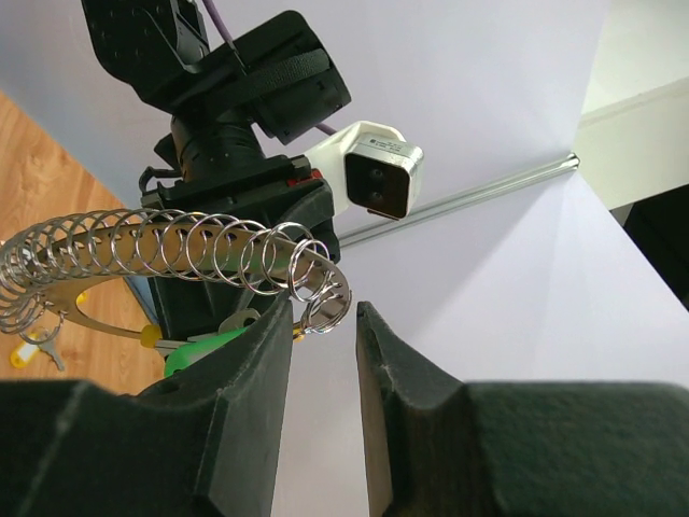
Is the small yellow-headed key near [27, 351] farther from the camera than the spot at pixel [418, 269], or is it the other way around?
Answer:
the spot at pixel [418, 269]
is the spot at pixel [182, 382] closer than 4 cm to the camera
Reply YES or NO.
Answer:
NO
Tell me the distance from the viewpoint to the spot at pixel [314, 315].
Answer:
15.7 cm
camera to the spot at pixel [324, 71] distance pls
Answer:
27.0 cm
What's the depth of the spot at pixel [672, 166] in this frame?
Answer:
160.6 cm
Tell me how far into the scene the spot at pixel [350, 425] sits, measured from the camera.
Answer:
84.1 cm
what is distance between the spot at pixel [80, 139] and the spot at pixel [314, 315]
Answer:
74.2 cm
